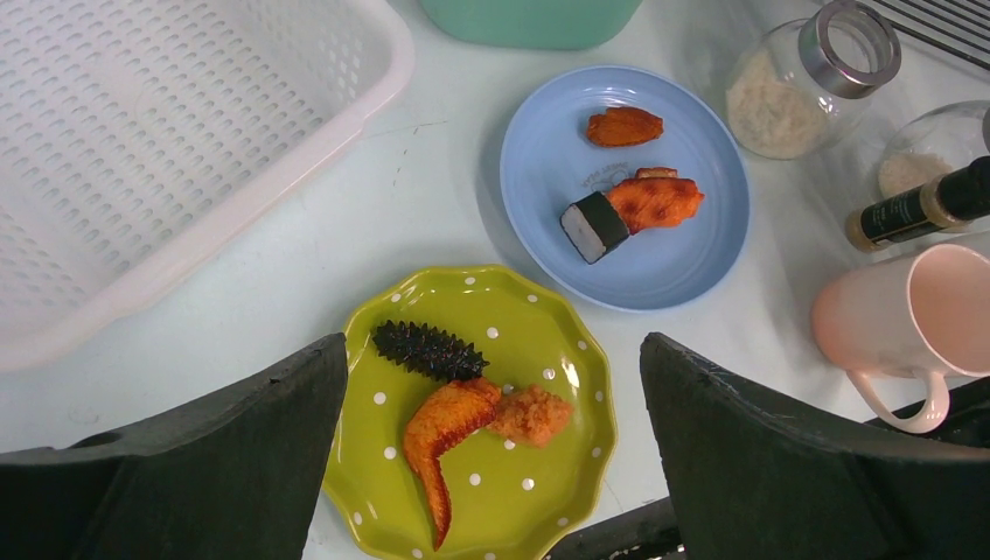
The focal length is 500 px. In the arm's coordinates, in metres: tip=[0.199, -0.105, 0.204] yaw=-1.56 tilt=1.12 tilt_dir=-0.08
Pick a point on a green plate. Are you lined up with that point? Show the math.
Green plate: pixel (521, 323)
Where the gripper would land, going straight down: (451, 376)
Gap right in the image: about 0.048 m
Gap up in the image: about 0.037 m
Image right, in the arm's axes = (cos(yaw), sin(yaw)) = (cos(-1.56), sin(-1.56)) = (0.011, -1.000)
Image up, in the arm's axes = (-sin(yaw), cos(yaw)) = (1.000, 0.011)
Move = gap right * image right + gap up * image up = 0.048 * (0.011, -1.000) + 0.037 * (1.000, 0.011) = (0.038, -0.048) m
Target = tip + move = (0.199, -0.105) + (0.038, -0.048) = (0.237, -0.153) m
Length of the move = sqrt(0.038^2 + (-0.048)^2) = 0.061 m
Lined up (within 0.02 m)? 0.061 >= 0.02, so no
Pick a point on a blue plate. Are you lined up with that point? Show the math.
Blue plate: pixel (664, 267)
Where the gripper would land, going straight down: (451, 376)
Gap right in the image: about 0.163 m
Gap up in the image: about 0.083 m
Image right, in the arm's axes = (cos(yaw), sin(yaw)) = (cos(-1.56), sin(-1.56)) = (0.011, -1.000)
Image up, in the arm's axes = (-sin(yaw), cos(yaw)) = (1.000, 0.011)
Move = gap right * image right + gap up * image up = 0.163 * (0.011, -1.000) + 0.083 * (1.000, 0.011) = (0.085, -0.162) m
Target = tip + move = (0.199, -0.105) + (0.085, -0.162) = (0.284, -0.267) m
Length of the move = sqrt(0.085^2 + (-0.162)^2) = 0.183 m
Lined up (within 0.02 m)? 0.183 >= 0.02, so no
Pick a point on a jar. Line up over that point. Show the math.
Jar: pixel (823, 61)
Where the gripper would land, going straight down: (451, 376)
Gap right in the image: about 0.245 m
Gap up in the image: about 0.207 m
Image right, in the arm's axes = (cos(yaw), sin(yaw)) = (cos(-1.56), sin(-1.56)) = (0.011, -1.000)
Image up, in the arm's axes = (-sin(yaw), cos(yaw)) = (1.000, 0.011)
Move = gap right * image right + gap up * image up = 0.245 * (0.011, -1.000) + 0.207 * (1.000, 0.011) = (0.210, -0.243) m
Target = tip + move = (0.199, -0.105) + (0.210, -0.243) = (0.409, -0.348) m
Length of the move = sqrt(0.210^2 + (-0.243)^2) = 0.321 m
Already lined up (within 0.02 m)? 0.321 >= 0.02, so no
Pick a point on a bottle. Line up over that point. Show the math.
Bottle: pixel (947, 203)
Where the gripper would land, going straight down: (451, 376)
Gap right in the image: about 0.345 m
Gap up in the image: about 0.117 m
Image right, in the arm's axes = (cos(yaw), sin(yaw)) = (cos(-1.56), sin(-1.56)) = (0.011, -1.000)
Image up, in the arm's axes = (-sin(yaw), cos(yaw)) = (1.000, 0.011)
Move = gap right * image right + gap up * image up = 0.345 * (0.011, -1.000) + 0.117 * (1.000, 0.011) = (0.121, -0.344) m
Target = tip + move = (0.199, -0.105) + (0.121, -0.344) = (0.320, -0.449) m
Length of the move = sqrt(0.121^2 + (-0.344)^2) = 0.365 m
Already lined up (within 0.02 m)? 0.365 >= 0.02, so no
